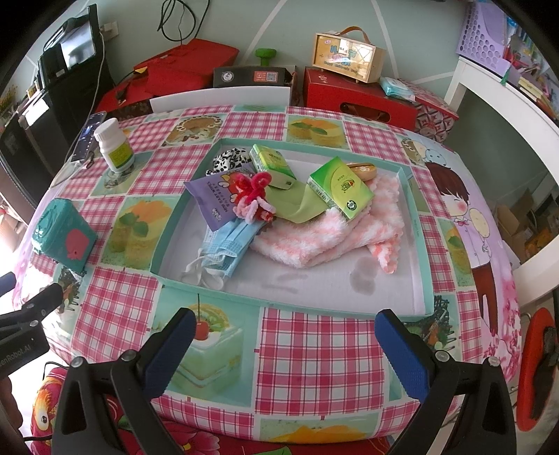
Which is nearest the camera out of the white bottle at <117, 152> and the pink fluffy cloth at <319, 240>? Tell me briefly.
The pink fluffy cloth is closer.
